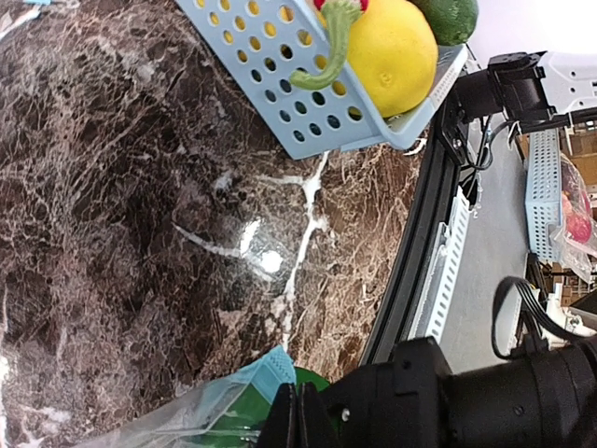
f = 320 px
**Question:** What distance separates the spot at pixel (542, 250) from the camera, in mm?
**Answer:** 579 millimeters

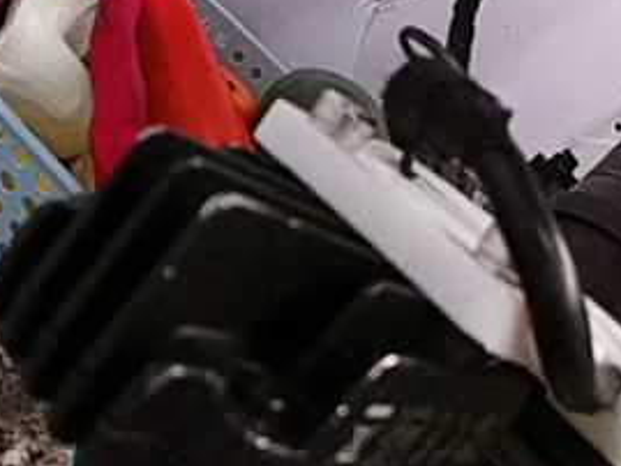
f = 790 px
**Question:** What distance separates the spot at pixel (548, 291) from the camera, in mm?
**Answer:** 68 millimeters

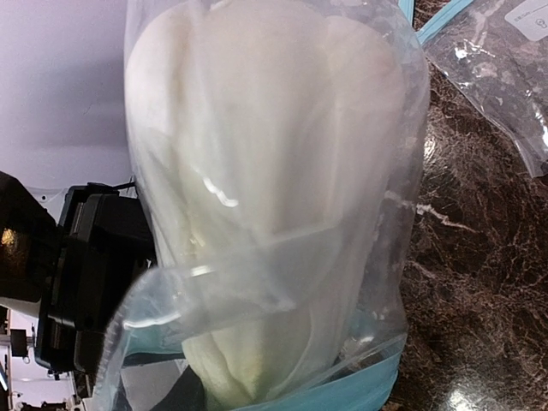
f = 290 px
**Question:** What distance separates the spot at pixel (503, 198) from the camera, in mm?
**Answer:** 123 millimeters

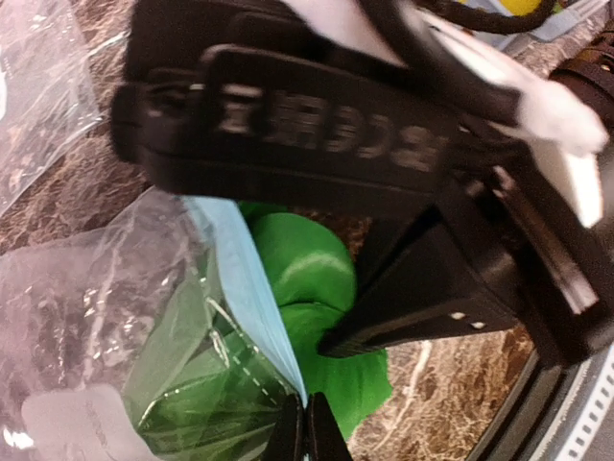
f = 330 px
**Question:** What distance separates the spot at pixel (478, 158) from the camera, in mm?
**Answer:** 72 millimeters

